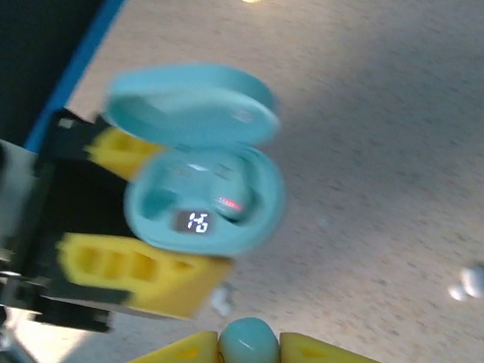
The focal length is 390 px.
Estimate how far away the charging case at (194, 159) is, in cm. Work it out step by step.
Physical span ~ 6.0 cm
Endpoints: (186, 65), (202, 253)
Apparent span = sqrt((202 - 186)**2 + (253 - 65)**2) = 189 px
Depth = focal length * physical span / apparent span = 390 * 6.0 / 189 = 12.4 cm
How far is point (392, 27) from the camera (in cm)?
37.1
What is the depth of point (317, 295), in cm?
32.6
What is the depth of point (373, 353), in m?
0.29
